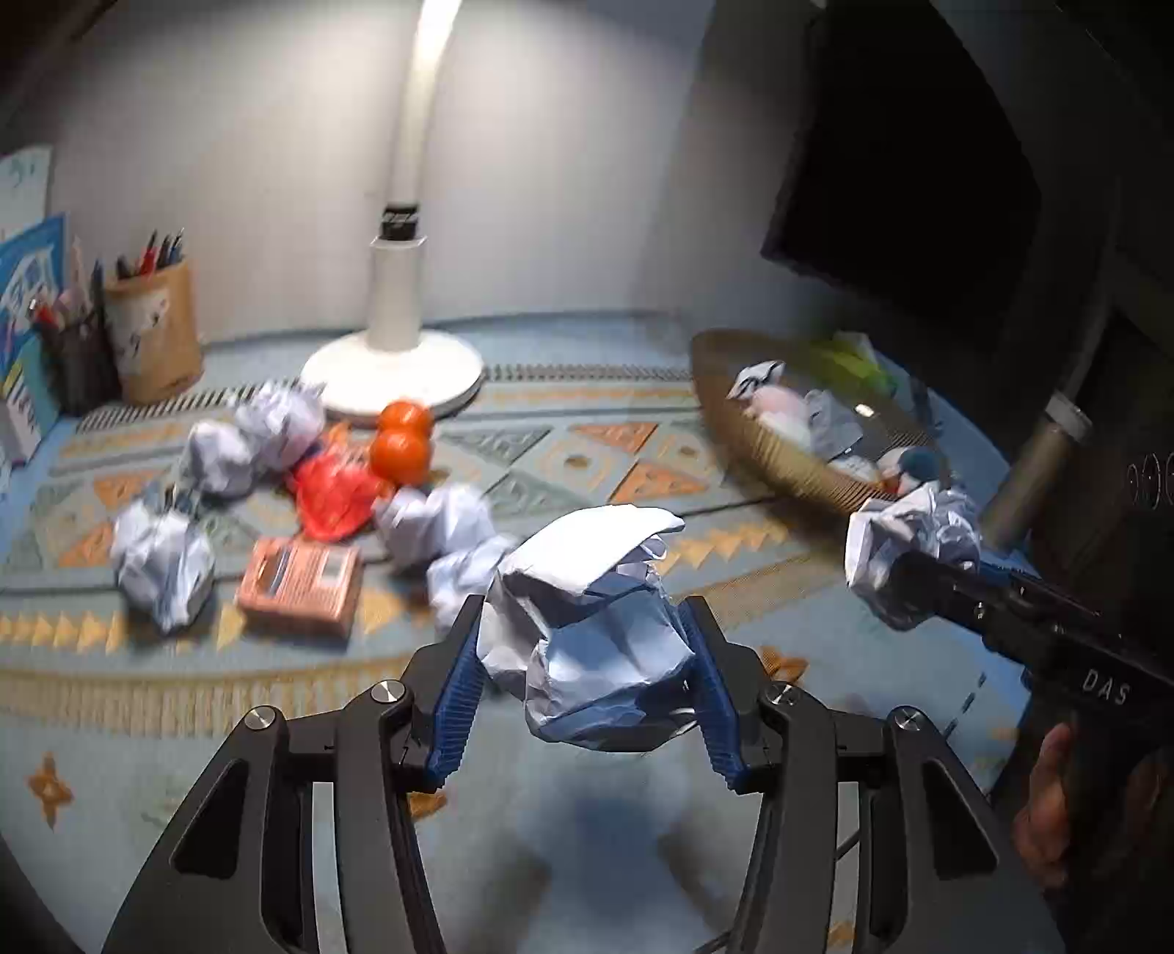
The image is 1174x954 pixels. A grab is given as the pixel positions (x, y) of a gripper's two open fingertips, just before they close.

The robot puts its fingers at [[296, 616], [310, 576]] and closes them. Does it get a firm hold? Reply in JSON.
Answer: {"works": false, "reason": "too_narrow"}

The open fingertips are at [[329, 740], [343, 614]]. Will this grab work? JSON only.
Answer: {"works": false, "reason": "finger_hits_object"}

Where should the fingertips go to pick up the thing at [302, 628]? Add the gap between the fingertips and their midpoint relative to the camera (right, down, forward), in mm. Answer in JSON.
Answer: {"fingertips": [[289, 661], [317, 540]], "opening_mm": 74, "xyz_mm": [-136, 52, 186]}

